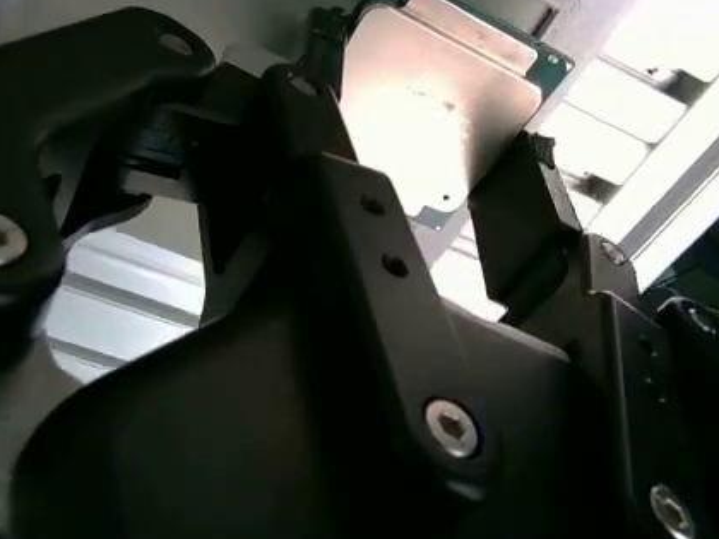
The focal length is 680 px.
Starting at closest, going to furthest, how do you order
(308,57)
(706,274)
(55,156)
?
(55,156) < (308,57) < (706,274)

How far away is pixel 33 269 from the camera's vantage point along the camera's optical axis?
6.5 cm

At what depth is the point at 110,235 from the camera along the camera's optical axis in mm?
231

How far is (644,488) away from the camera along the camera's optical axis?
0.249 feet

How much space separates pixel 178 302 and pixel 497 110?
150 millimetres

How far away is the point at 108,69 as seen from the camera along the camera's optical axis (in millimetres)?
93

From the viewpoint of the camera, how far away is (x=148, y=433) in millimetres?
62

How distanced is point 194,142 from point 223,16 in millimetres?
80

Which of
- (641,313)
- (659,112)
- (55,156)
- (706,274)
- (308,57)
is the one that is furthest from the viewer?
(706,274)

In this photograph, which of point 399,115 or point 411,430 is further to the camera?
point 399,115

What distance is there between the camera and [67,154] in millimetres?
87

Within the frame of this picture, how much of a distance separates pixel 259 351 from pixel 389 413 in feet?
0.06

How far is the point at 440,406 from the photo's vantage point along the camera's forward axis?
0.07 meters

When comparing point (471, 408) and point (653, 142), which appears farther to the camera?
point (653, 142)

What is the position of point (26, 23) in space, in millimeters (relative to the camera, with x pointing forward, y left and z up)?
(175, 88, 65)

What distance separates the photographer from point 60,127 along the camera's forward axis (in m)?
0.08

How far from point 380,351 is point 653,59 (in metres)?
0.15

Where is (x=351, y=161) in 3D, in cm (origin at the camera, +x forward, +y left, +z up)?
(10.1, 0.1, 1.6)

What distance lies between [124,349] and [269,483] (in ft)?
0.73

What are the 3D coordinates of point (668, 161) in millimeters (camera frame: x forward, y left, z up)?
(203, -94, 33)

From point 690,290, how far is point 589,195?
1.25 metres

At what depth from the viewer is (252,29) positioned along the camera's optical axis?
0.570 feet
